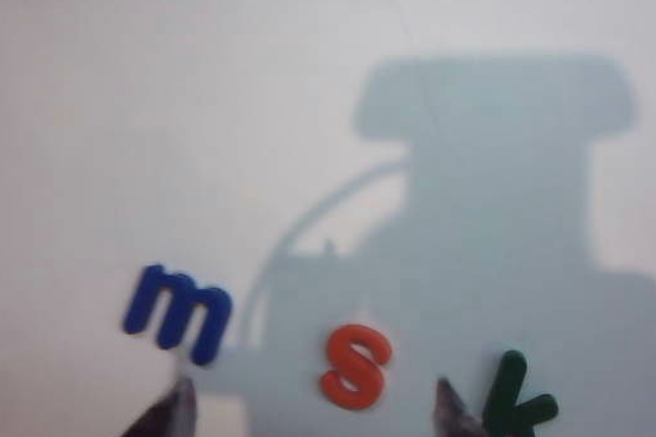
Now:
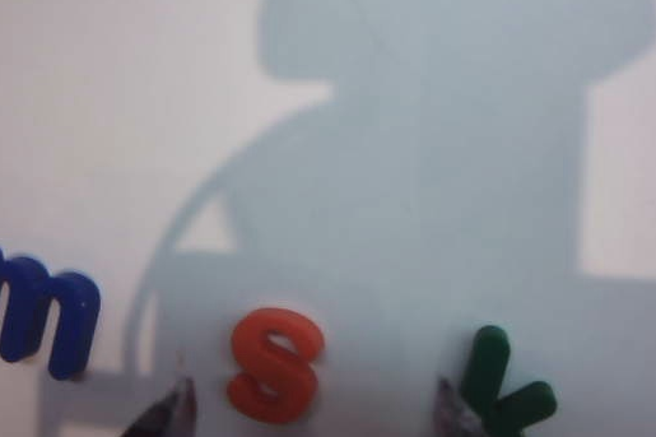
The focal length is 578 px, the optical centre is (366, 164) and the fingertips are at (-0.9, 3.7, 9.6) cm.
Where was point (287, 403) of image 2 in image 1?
[363, 395]
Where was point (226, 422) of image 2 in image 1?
[316, 407]
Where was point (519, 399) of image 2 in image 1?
[531, 405]
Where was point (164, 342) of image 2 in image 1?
[273, 337]
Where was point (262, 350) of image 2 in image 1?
[348, 354]
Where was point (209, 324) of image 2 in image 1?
[310, 331]
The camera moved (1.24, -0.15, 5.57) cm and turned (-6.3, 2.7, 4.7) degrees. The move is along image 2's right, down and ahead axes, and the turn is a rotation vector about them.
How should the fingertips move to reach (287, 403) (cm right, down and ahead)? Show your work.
In image 1: (363, 395)
Lens distortion: small
Without the rotation = (363, 395) rotated by (6.3, -2.7, -4.7) degrees = (352, 325)
Parallax in y = 325 - 403 = -78 px
Pixels from centre = 325 - 164 = 161 px
Depth = (focal length · move down - pixels from centre · move ahead) / parallax = (578 · (-0.15) - 161 · 5.57) / (-78) = (-86.7 - 896.77) / (-78) = -983.47 / (-78) = 12.6 cm
Right of the camera = (x - centre x) · depth / focal length = (287 - 366) · 12.6 / 578 = -1.7 cm
Down from the camera = (y - centre y) · depth / focal length = (403 - 164) · 12.6 / 578 = 5.2 cm
From the fingertips = (right, down, depth) - fingertips = (-1.7, 5.2, 12.6) - (-0.9, 3.7, 9.6) = (-0.8, 1.5, 3.0) cm
Is that point where the fingertips would close? no
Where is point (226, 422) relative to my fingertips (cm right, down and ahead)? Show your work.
In image 1: (316, 407)
Lens distortion: small
Without the rotation = (316, 407) rotated by (6.3, -2.7, -4.7) degrees = (308, 340)
Parallax in x = 308 - 226 = 82 px
Pixels from centre = 308 - 366 = -58 px
Depth = (focal length · move right - pixels from centre · move ahead) / parallax = (578 · 1.24 - (-58) · 5.57) / 82 = (716.72 - (-323.06)) / 82 = 1039.78 / 82 = 12.7 cm
Right of the camera = (x - centre x) · depth / focal length = (226 - 366) · 12.7 / 578 = -3.1 cm
Down from the camera = (y - centre y) · depth / focal length = (422 - 164) · 12.7 / 578 = 5.7 cm
From the fingertips = (right, down, depth) - fingertips = (-3.1, 5.7, 12.7) - (-0.9, 3.7, 9.6) = (-2.2, 2.0, 3.1) cm
Is that point where the fingertips would close? no
